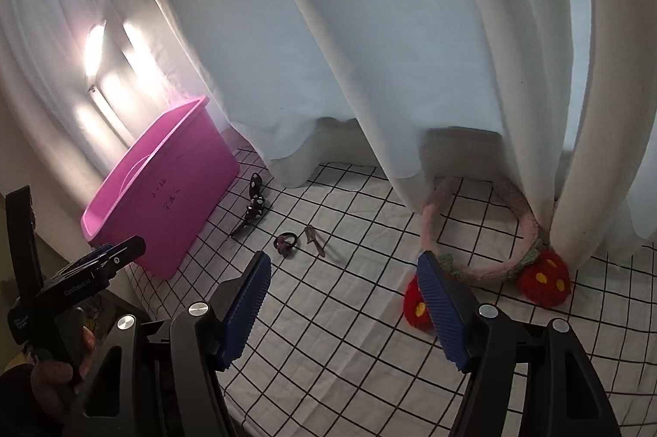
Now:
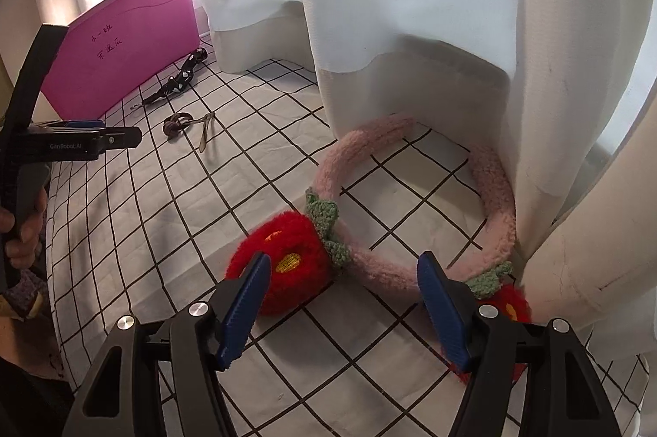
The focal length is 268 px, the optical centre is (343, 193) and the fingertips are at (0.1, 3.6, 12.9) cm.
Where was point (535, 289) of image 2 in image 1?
[558, 246]
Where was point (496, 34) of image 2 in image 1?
[485, 112]
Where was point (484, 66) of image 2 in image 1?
[484, 133]
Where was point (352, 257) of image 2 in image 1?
[467, 274]
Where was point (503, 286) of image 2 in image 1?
[541, 252]
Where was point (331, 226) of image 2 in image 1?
[451, 265]
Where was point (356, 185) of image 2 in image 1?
[441, 235]
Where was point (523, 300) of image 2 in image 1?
[555, 254]
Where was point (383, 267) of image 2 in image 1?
[483, 271]
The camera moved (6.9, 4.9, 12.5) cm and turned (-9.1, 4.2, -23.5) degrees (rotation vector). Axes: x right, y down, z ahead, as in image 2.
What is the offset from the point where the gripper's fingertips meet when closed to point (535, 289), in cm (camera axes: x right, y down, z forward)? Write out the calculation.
Match in image 1: (558, 246)
Lens distortion: too large to triangulate
Depth ~ 11.6 cm
Right of the camera ~ 10.9 cm
Down from the camera ~ 5.5 cm
Offset = (right, down, depth) - fingertips = (10.9, 5.5, 11.6) - (0.1, 3.6, 12.9) = (10.8, 1.9, -1.3) cm
If I closed now, would that point be between the fingertips? no
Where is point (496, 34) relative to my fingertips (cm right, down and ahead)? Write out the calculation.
Match in image 1: (485, 112)
Lens distortion: too large to triangulate
Depth ~ 14.1 cm
Right of the camera ~ 10.7 cm
Down from the camera ~ -11.2 cm
Offset = (right, down, depth) - fingertips = (10.7, -11.2, 14.1) - (0.1, 3.6, 12.9) = (10.6, -14.8, 1.2) cm
If I closed now, would that point be between the fingertips? no
